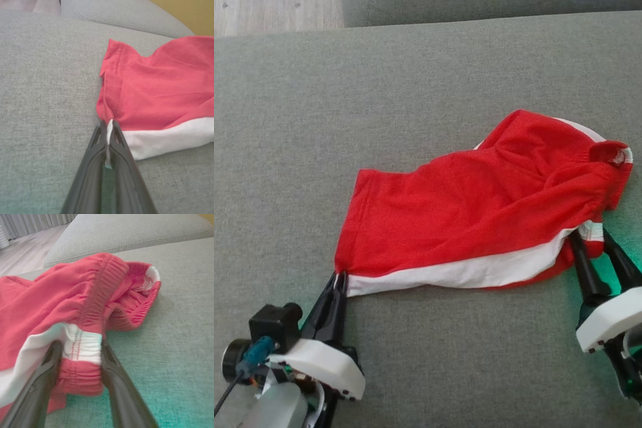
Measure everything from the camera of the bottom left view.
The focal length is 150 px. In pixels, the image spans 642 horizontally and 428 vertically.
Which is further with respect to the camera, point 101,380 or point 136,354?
point 136,354

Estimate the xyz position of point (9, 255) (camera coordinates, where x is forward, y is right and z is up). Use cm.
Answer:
(210.6, -150.5, 104.2)

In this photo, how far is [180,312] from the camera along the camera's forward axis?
14.9 cm

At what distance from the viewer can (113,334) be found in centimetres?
13.6

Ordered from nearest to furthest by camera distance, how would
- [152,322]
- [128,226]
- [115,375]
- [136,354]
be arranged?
[115,375] → [136,354] → [152,322] → [128,226]

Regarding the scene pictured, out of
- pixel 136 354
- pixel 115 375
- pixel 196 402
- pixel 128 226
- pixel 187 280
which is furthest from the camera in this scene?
pixel 128 226

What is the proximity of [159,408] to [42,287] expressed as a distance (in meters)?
0.116

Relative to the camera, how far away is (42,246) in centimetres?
207.8

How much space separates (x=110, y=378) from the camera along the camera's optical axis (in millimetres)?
75

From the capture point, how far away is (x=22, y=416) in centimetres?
5.3

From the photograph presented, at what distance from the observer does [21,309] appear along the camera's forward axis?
4.36 inches

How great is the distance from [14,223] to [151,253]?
159.94 inches

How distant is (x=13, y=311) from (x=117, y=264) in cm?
9.0

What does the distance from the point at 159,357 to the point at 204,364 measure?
2.8 centimetres

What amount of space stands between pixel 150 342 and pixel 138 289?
6.4cm

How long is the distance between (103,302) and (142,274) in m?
0.073

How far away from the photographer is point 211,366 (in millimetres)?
110

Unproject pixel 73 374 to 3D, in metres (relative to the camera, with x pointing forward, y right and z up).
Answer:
(0.085, -0.020, -0.033)

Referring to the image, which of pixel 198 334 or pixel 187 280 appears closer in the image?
pixel 198 334

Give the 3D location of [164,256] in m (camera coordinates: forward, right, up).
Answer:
(0.248, 0.085, 0.096)

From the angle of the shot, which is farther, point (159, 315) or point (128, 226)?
point (128, 226)

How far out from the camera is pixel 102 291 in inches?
4.12

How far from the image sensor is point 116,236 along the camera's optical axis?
47.4 centimetres
